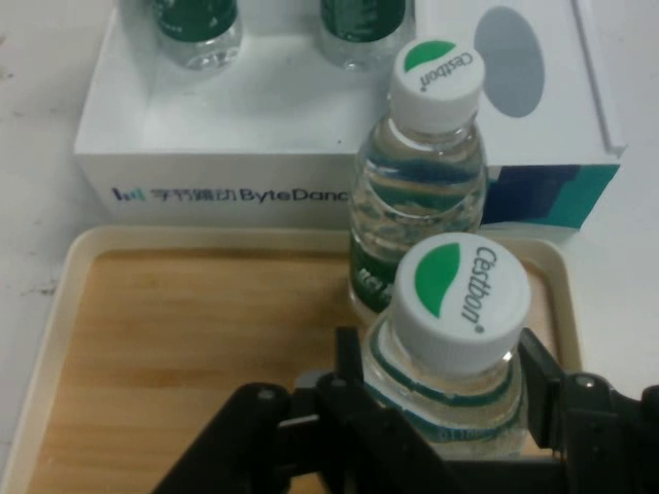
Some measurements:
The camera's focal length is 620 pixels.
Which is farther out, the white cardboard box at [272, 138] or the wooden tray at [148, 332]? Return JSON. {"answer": "white cardboard box"}
